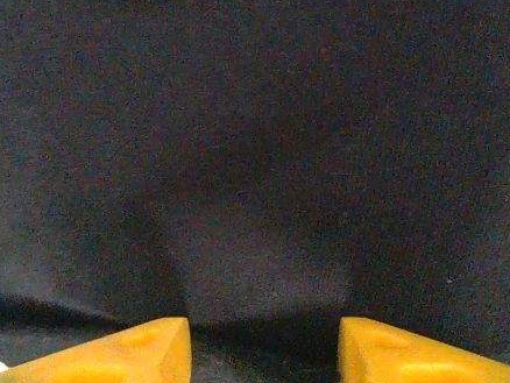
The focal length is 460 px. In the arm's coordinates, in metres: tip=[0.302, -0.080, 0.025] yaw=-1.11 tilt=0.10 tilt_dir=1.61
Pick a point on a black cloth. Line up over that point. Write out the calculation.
Black cloth: at (263, 118)
Spot straight below the gripper: (266, 319)
Error right in the image ≈ -0.001 m
Error up in the image ≈ 0.045 m
Image right, in the arm's axes = (cos(yaw), sin(yaw)) = (cos(-1.11), sin(-1.11)) = (0.445, -0.896)
Image up, in the arm's axes = (-sin(yaw), cos(yaw)) = (0.896, 0.445)
Move = error right · image right + error up · image up = -0.001 · (0.445, -0.896) + 0.045 · (0.896, 0.445) = (0.040, 0.021) m
New position = tip + move = (0.302, -0.080) + (0.040, 0.021) = (0.342, -0.059) m
Length of the move = √(0.040² + 0.021²) = 0.045 m
Already lined up (within 0.02 m)? 0.045 ≥ 0.02, so no
